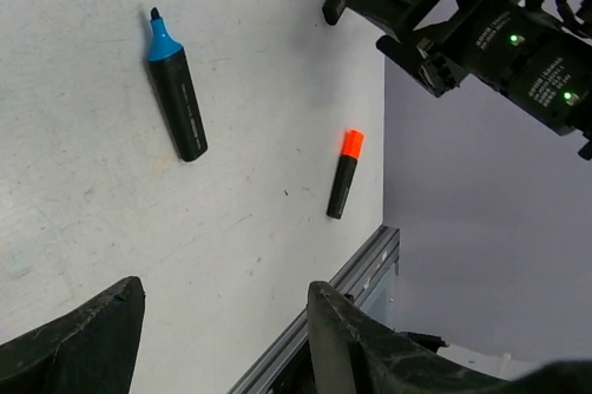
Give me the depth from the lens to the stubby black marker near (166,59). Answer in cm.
Approximately 28.3 cm.

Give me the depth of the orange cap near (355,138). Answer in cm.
Approximately 54.5 cm.

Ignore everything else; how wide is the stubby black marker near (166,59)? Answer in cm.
Approximately 2.4 cm.

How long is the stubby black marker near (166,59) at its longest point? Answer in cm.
Approximately 9.8 cm.

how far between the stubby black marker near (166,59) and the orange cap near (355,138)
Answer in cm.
Approximately 31.9 cm.

